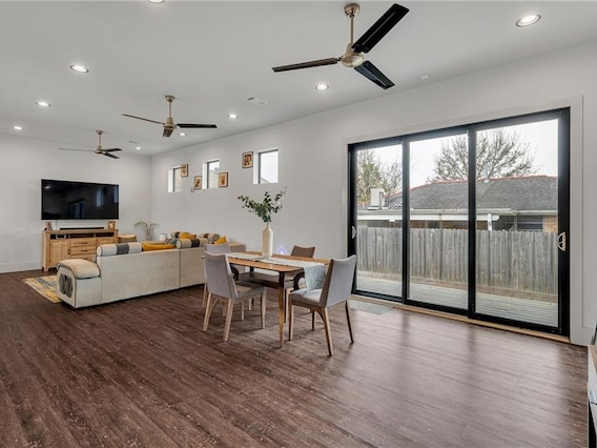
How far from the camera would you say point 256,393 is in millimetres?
2276

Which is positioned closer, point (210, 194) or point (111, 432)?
point (111, 432)

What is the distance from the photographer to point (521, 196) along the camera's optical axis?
3.61 metres

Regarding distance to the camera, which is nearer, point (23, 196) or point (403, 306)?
point (403, 306)

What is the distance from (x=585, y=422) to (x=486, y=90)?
3.32 metres

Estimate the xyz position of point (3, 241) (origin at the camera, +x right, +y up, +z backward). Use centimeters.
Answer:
(-628, -37, -671)

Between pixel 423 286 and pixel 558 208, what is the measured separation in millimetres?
1781

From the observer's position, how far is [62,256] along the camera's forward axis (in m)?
7.09

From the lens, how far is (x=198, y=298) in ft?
16.1

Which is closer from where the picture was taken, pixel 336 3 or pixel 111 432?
pixel 111 432

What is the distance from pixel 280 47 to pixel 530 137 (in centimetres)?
293

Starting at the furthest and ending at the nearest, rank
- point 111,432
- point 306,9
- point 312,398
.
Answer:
1. point 306,9
2. point 312,398
3. point 111,432

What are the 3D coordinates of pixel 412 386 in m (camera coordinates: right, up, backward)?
(0.86, -1.22, -2.38)

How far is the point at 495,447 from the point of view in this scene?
1751 mm

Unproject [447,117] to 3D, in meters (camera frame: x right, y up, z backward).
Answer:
(1.88, 1.35, -4.00)

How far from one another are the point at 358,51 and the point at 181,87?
109 inches

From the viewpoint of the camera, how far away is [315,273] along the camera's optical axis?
3.27 metres

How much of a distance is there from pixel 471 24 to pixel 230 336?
3.78 metres

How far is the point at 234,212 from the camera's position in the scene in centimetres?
669

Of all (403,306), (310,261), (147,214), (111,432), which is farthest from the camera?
(147,214)

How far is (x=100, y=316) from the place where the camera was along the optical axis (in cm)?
399

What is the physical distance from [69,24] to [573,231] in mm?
5209

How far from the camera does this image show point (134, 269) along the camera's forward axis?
15.4 ft
